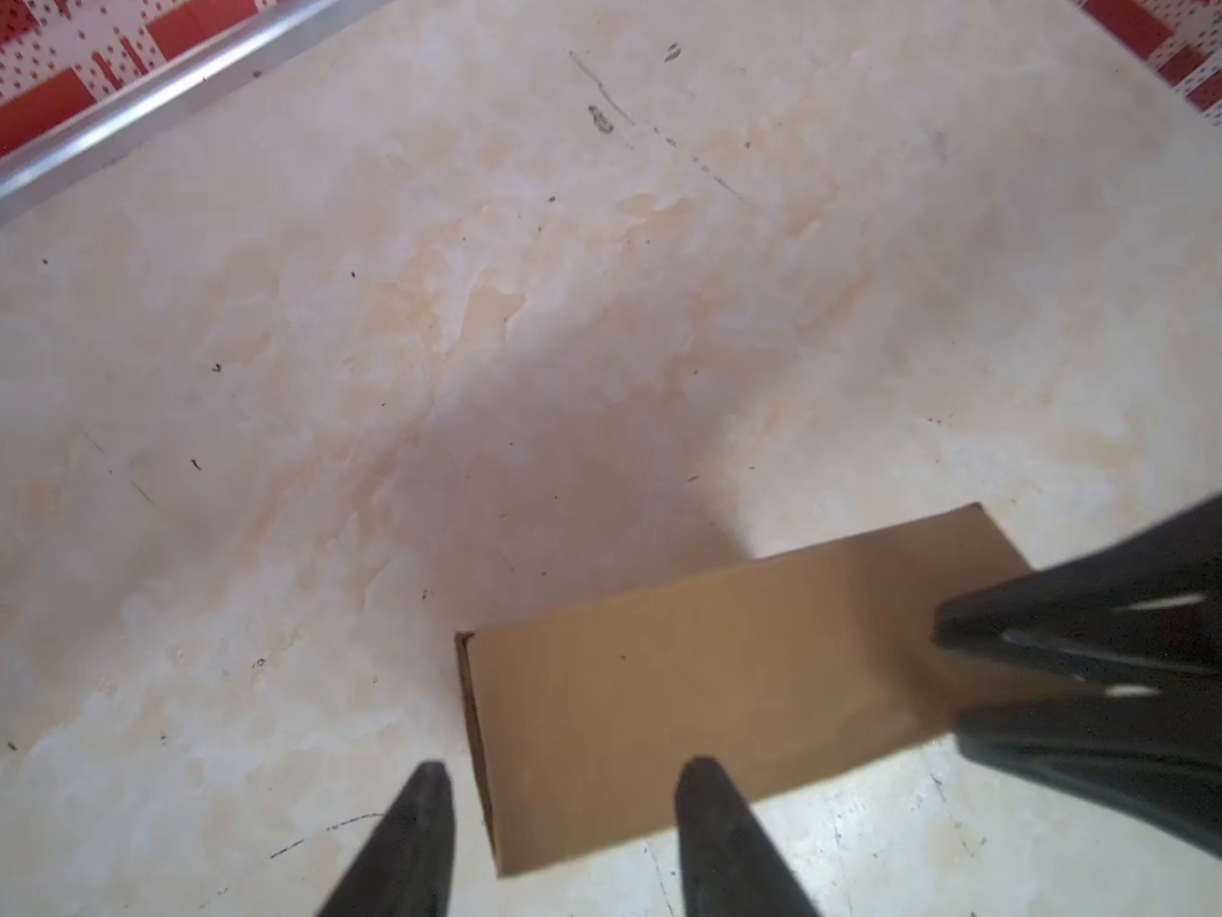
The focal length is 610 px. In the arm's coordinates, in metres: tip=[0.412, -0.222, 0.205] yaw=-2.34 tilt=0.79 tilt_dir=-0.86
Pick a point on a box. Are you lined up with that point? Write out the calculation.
Box: at (700, 693)
Spot straight below the gripper: (542, 762)
Gap right in the picture ~ 0.036 m
Gap up in the picture ~ 0.014 m
Picture right, in the arm's axes = (cos(yaw), sin(yaw)) = (cos(-2.34), sin(-2.34)) = (-0.696, -0.718)
Picture up, in the arm's axes = (-sin(yaw), cos(yaw)) = (0.718, -0.696)
Move = gap right * picture right + gap up * picture up = 0.036 * (-0.696, -0.718) + 0.014 * (0.718, -0.696) = (-0.015, -0.036) m
Goal = tip + move = (0.412, -0.222) + (-0.015, -0.036) = (0.397, -0.258) m
Distance to move = sqrt((-0.015)**2 + (-0.036)**2) = 0.039 m
Lined up (within 0.02 m)? 0.039 >= 0.02, so no
